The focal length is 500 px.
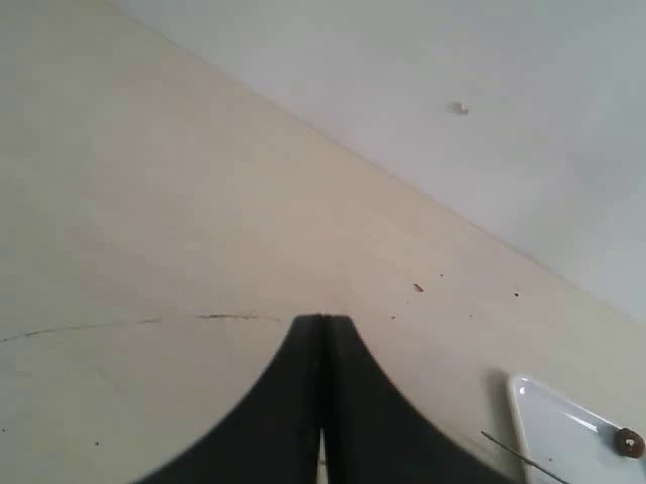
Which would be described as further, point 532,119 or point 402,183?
point 402,183

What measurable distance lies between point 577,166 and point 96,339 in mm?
553

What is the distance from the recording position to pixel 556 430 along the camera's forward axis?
45.4cm

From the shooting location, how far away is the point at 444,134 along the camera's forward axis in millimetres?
608

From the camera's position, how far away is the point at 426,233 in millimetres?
591

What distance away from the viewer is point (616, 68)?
530 mm

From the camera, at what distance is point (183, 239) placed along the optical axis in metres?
0.380

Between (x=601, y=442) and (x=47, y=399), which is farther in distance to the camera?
(x=601, y=442)

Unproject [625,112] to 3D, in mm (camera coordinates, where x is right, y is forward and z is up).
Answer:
(336, 555, 119)

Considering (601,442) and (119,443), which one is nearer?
(119,443)

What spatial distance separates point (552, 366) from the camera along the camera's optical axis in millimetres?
524

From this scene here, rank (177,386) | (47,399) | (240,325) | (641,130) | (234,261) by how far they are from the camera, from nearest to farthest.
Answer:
(47,399)
(177,386)
(240,325)
(234,261)
(641,130)

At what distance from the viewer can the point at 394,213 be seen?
586mm

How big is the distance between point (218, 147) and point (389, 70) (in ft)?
0.724

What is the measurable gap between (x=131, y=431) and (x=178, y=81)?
1.280 ft

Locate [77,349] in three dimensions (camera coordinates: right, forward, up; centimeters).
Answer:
(-13.6, 28.0, -7.2)

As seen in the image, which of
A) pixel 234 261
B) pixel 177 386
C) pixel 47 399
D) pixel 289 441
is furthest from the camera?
pixel 234 261

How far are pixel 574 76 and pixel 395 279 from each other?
0.978ft

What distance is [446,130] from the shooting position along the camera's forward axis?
604mm

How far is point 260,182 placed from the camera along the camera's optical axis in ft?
1.606

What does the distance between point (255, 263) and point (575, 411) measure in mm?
346

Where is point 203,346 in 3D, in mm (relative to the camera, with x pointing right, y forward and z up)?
(-76, 322, -82)

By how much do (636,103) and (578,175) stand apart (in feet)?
0.329
